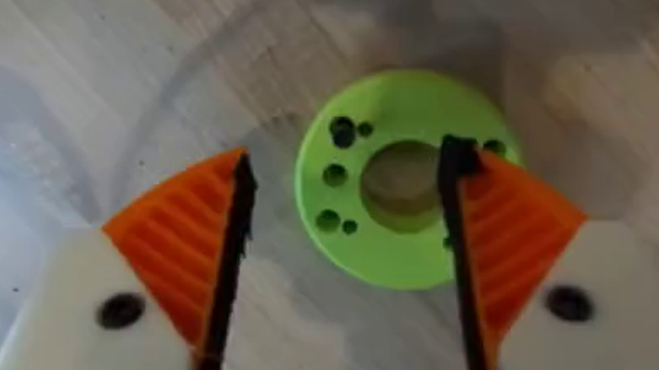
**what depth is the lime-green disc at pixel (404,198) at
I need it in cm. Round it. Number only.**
26

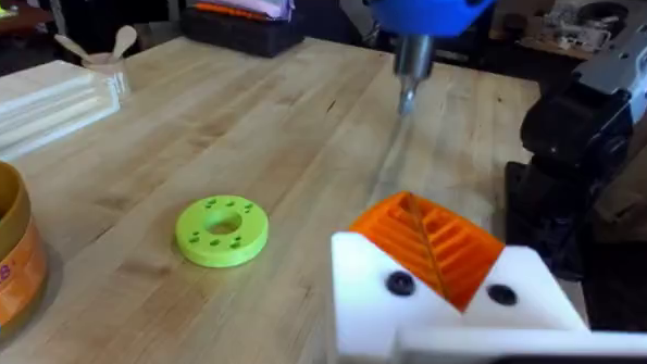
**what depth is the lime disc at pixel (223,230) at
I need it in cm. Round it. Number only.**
40

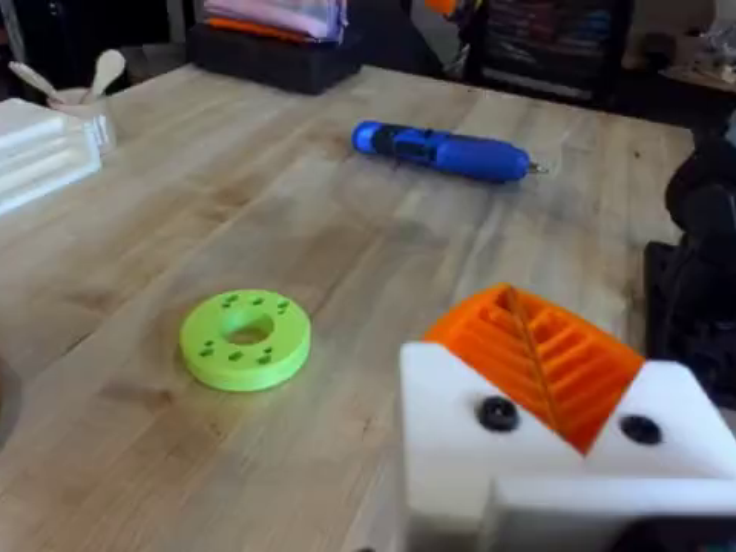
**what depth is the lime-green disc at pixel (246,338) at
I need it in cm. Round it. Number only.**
41

